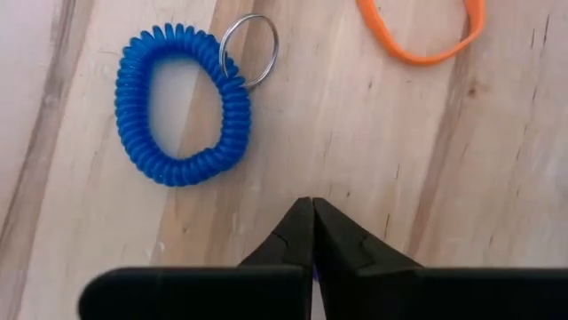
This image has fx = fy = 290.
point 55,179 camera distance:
10 centimeters.
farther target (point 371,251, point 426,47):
Point 426,47.
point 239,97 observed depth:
9 centimeters.
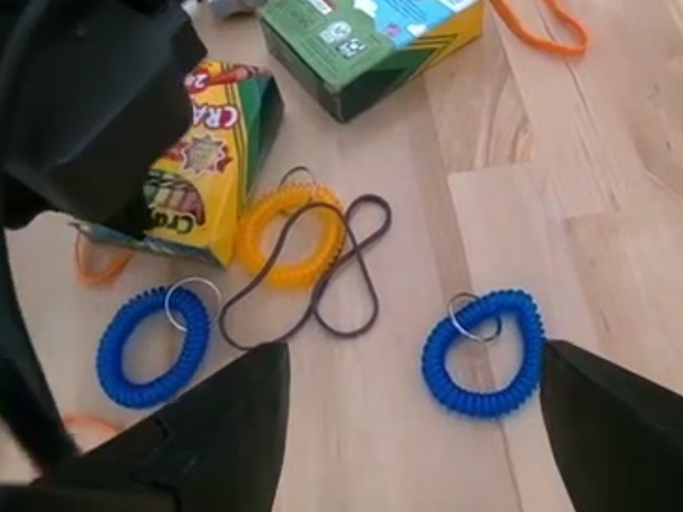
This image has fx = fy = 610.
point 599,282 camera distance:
26 centimeters.
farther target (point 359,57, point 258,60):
Point 258,60.
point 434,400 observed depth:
25 centimeters.
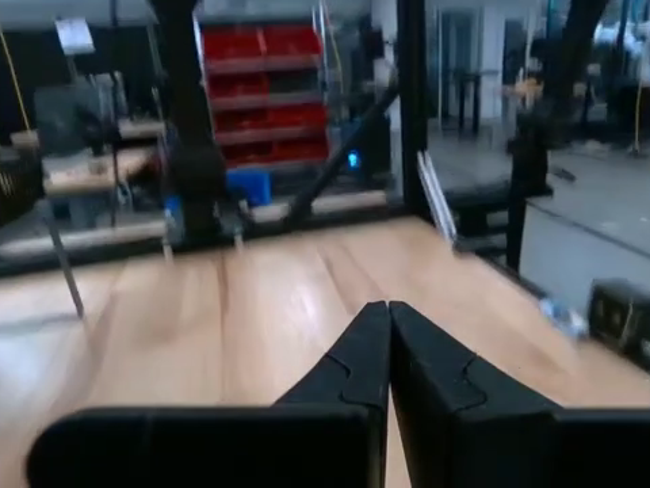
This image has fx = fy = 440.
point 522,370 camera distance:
35 centimeters.
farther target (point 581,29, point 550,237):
Point 550,237.
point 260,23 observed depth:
361 centimeters.
